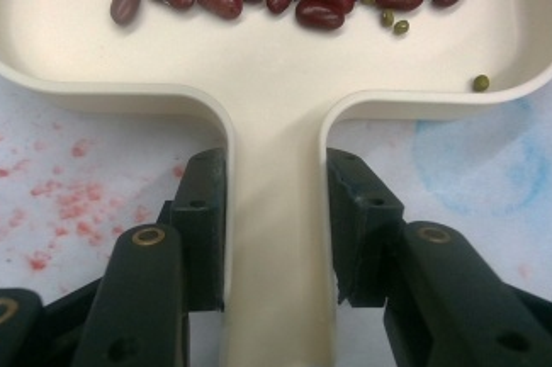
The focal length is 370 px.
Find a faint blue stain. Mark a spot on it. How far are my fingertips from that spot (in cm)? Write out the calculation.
Where the fingertips would meet: at (269, 188), depth ≈ 10.8 cm
Faint blue stain: at (479, 157), depth ≈ 12.1 cm
Ahead = object depth - fingertip depth = 12.1 - 10.8 = 1.3 cm
Right of the fingertips ≈ 7.0 cm
Down from the fingertips ≈ -1.1 cm
Distance = sqrt(ahead^2 + right^2 + down^2) = sqrt(1.3^2 + 7.0^2 + (-1.1)^2) = 7.2 cm
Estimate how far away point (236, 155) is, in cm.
10.5
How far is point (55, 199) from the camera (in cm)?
11.4
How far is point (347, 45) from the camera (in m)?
0.114
